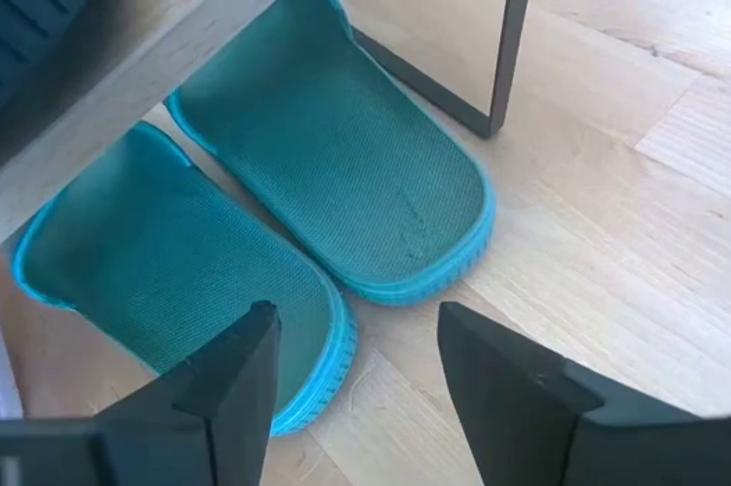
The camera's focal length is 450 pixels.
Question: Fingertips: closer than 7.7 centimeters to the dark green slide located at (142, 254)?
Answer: no

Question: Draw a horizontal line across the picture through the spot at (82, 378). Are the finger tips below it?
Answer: no

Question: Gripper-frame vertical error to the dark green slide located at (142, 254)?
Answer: down by 2.5 centimeters

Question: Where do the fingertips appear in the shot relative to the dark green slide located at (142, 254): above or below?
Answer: below

